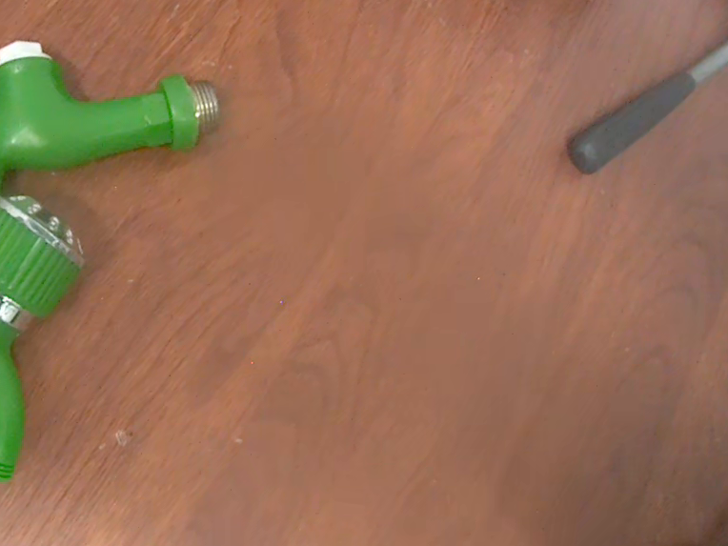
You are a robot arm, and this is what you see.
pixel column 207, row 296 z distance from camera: 255 millimeters
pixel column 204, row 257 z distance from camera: 257 millimeters
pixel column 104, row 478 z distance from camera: 226 millimeters
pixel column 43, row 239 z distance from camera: 196 millimeters
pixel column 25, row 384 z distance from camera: 218 millimeters
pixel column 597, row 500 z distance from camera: 319 millimeters
